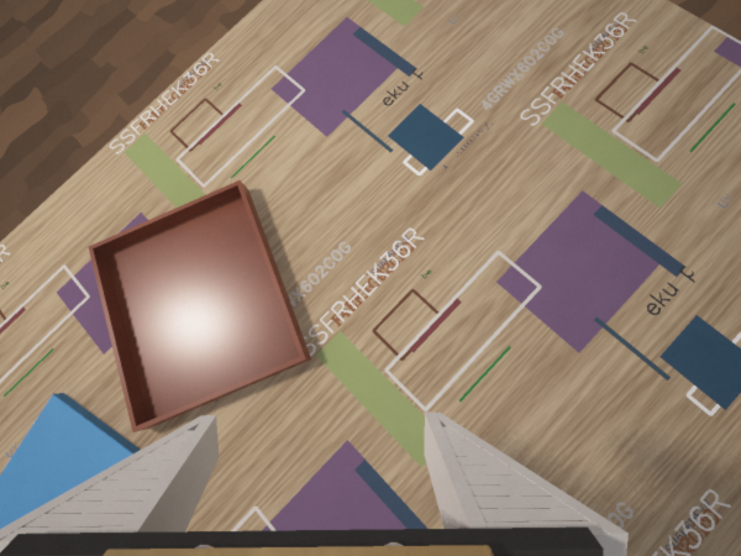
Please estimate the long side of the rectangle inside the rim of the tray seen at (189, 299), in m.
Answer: 0.132
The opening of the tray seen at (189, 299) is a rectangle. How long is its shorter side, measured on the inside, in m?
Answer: 0.117
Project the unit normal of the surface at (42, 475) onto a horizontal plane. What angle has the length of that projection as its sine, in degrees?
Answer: 0
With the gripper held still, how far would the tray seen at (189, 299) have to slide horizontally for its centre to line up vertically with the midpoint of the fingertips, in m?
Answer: 0.136
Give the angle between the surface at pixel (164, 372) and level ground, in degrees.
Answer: 0
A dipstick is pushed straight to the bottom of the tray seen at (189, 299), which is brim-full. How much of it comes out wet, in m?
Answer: 0.015
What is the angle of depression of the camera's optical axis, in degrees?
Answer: 78
